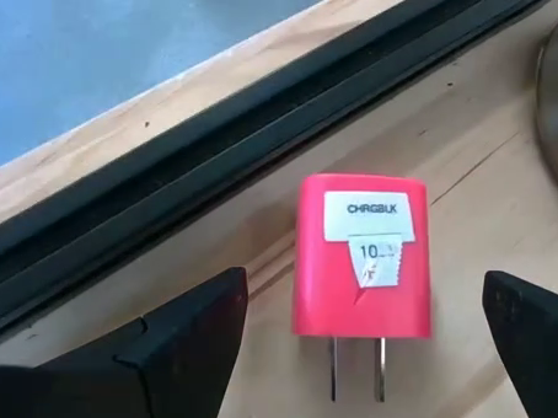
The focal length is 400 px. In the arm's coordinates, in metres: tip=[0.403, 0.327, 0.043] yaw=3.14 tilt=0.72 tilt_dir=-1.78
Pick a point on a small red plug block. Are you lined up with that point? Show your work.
Small red plug block: at (361, 258)
Spot straight below the gripper: (365, 294)
Error right in the picture ≈ -0.007 m
Error up in the picture ≈ 0.004 m
Picture right, in the arm's axes = (cos(yaw), sin(yaw)) = (cos(3.14), sin(3.14)) = (-1.000, 0.002)
Picture up, in the arm's axes = (-sin(yaw), cos(yaw)) = (-0.002, -1.000)
Move = error right × picture right + error up × picture up = -0.007 × (-1.000, 0.002) + 0.004 × (-0.002, -1.000) = (0.007, -0.004) m
New position = tip + move = (0.403, 0.327) + (0.007, -0.004) = (0.410, 0.323) m
Distance to move = √(0.007² + (-0.004)²) = 0.008 m
Lined up (within 0.02 m)? 0.008 < 0.02, so yes
